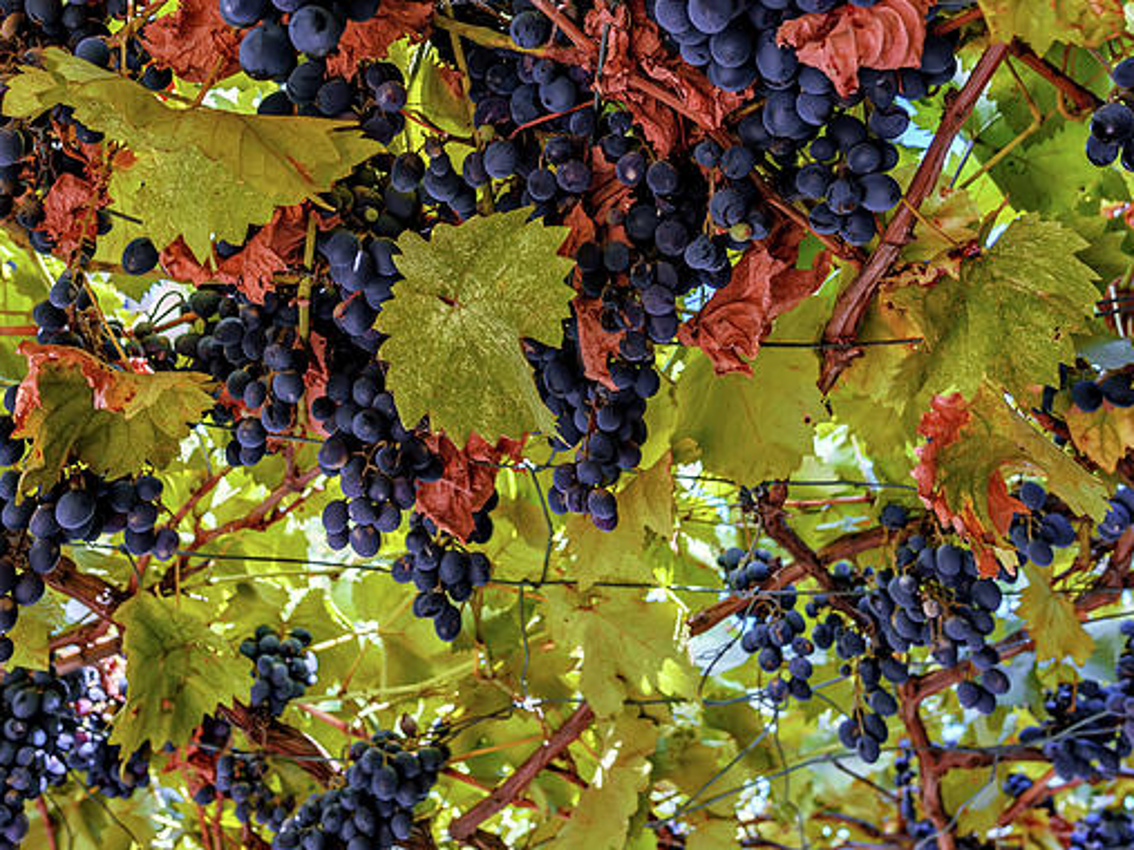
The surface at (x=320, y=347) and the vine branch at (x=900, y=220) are 275 millimeters apart.
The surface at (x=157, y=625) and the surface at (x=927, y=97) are 575 millimeters apart.
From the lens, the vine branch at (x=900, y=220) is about 673 millimeters away.
